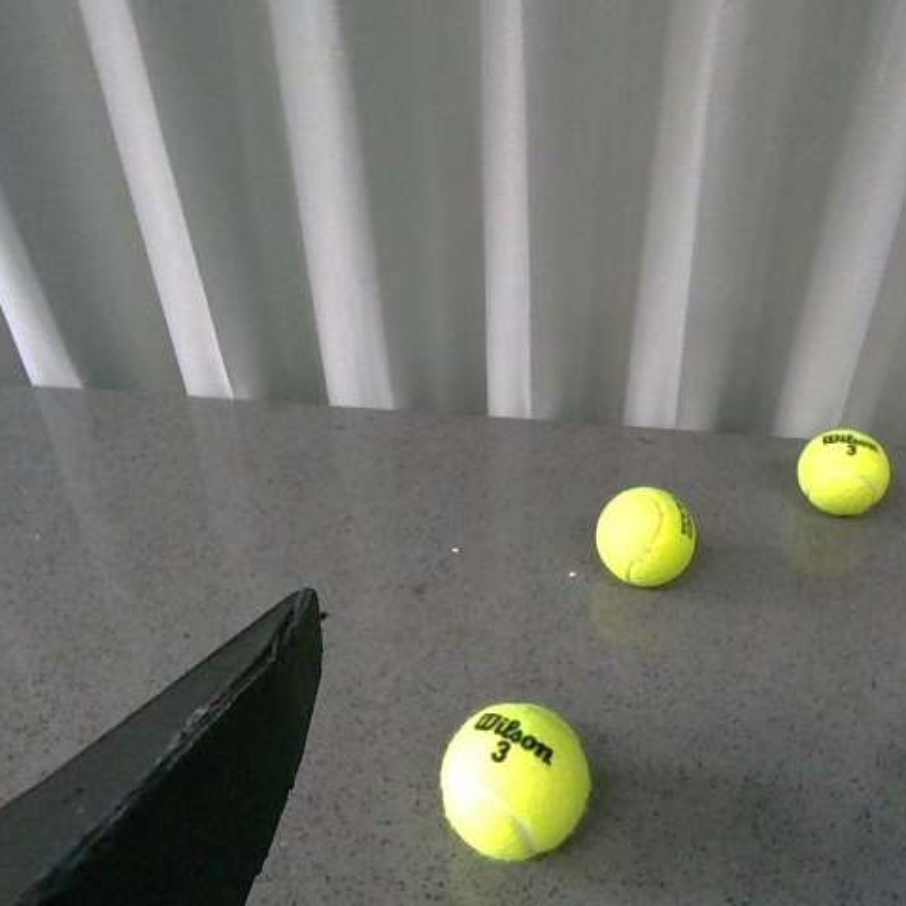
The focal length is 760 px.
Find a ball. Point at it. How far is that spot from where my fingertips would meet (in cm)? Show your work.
Where the fingertips would meet: at (620, 622), depth ≈ 10.2 cm
Ball: at (514, 765), depth ≈ 32.7 cm
Forward = object depth - fingertip depth = 32.7 - 10.2 = 22.5 cm
Right of the fingertips ≈ -2.6 cm
Down from the fingertips ≈ 11.0 cm
Total distance = √(forward² + right² + down²) = √(22.5² + (-2.6)² + 11.0²) = 25.2 cm
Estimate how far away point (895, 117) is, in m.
0.557
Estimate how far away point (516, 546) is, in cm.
55.0
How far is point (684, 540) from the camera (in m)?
0.497
